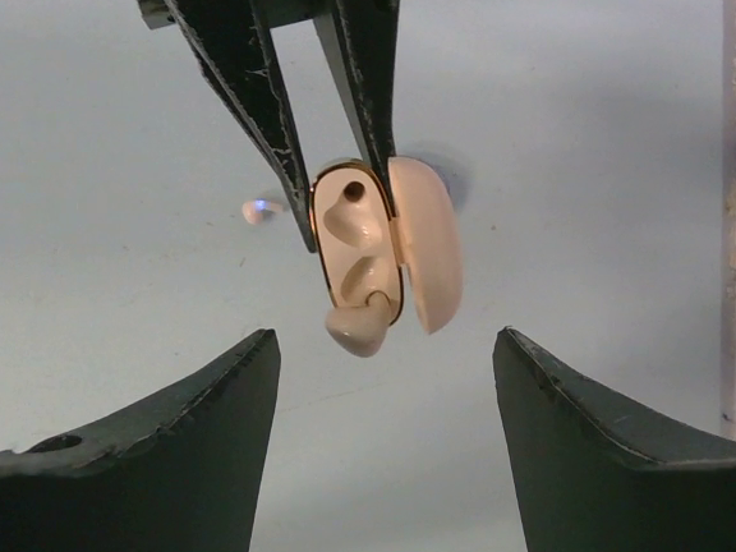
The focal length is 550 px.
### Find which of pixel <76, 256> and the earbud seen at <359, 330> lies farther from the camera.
pixel <76, 256>

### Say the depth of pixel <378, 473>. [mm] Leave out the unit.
458

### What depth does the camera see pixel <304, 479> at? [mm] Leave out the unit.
445

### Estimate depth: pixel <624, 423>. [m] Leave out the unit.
0.082

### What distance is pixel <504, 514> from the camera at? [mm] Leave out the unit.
484

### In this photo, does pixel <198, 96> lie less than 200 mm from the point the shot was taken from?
No

